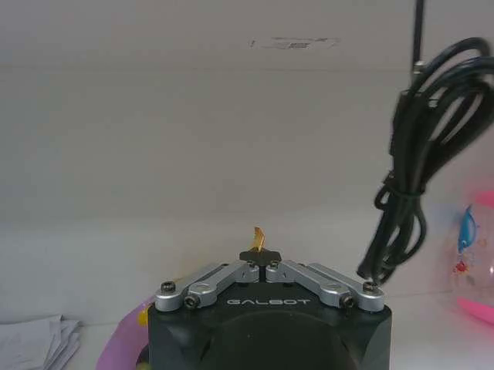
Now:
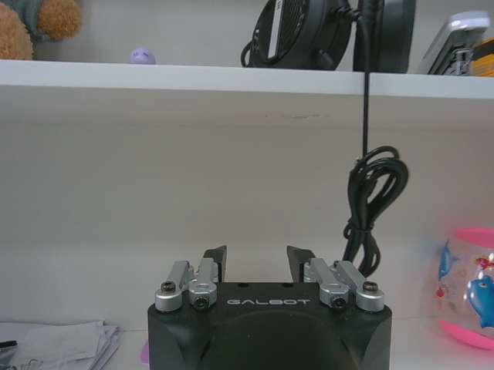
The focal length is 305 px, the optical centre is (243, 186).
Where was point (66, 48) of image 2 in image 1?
out of view
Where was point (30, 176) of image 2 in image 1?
out of view
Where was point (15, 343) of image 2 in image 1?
out of view
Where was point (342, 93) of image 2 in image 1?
out of view
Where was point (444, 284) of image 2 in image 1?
[465, 256]
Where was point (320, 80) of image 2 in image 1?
out of view
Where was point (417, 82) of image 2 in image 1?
out of view
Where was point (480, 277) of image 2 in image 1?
out of view
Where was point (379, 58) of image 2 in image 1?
out of view
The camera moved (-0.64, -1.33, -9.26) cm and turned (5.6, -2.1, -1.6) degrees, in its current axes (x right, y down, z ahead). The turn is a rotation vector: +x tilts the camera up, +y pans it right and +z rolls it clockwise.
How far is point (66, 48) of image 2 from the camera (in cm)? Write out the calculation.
Match in image 1: out of view, so can't triangulate
Estimated depth: about 43.8 cm
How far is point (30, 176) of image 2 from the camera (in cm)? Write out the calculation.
Match in image 1: out of view, so can't triangulate
Estimated depth: about 44.9 cm
